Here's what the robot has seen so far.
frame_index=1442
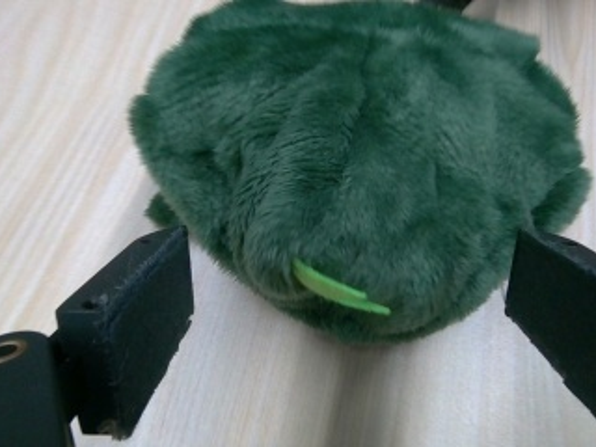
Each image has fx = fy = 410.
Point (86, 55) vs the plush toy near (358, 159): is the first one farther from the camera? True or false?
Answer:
true
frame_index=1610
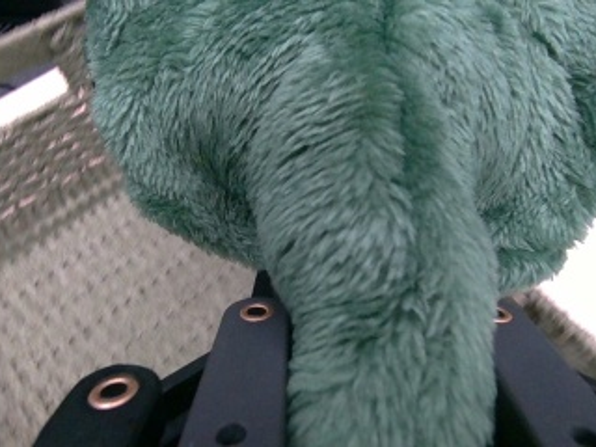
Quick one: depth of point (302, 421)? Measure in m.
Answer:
That's 0.060 meters.
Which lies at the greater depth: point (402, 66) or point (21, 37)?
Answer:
Point (21, 37) is the more distant one.
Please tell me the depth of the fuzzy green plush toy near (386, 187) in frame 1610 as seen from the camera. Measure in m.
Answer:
That's 0.067 meters.
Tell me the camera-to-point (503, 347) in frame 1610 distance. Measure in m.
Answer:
It's about 0.070 meters away.
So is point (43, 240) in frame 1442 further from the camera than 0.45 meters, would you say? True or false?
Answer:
false
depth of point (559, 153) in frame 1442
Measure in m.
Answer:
Estimated at 0.114 meters.
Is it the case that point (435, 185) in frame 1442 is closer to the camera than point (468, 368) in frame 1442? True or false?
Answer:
true
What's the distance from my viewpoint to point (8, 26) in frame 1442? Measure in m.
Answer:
It's about 0.245 meters away.
